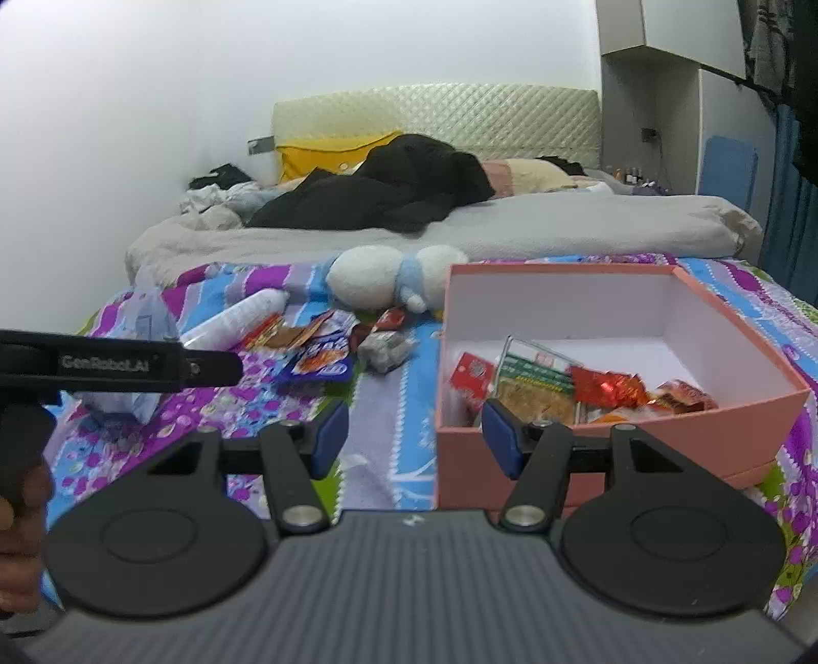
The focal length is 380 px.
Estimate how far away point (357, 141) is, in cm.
177.9
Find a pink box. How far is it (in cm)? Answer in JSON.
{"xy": [649, 321], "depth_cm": 48.7}
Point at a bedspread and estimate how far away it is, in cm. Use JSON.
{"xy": [384, 469], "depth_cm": 34.5}
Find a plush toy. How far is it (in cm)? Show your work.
Location: (367, 277)
Endpoints: (396, 249), (397, 303)
Size in pixels = √((397 - 396)² + (303 - 249)²) = 54 px
Actual size ≈ 8.8 cm
Depth = focal length × actual size / size in pixels = 380 × 8.8 / 54 = 61.9 cm
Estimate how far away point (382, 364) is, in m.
0.466
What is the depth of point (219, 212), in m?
1.025
